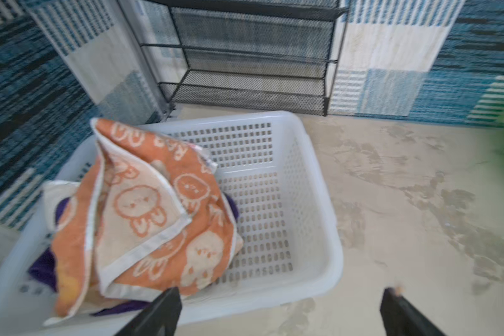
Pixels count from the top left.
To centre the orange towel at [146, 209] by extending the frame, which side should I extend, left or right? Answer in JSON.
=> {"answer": "left"}
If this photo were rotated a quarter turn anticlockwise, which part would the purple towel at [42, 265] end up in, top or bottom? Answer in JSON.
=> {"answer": "bottom"}
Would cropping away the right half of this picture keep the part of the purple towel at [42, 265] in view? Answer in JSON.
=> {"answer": "yes"}
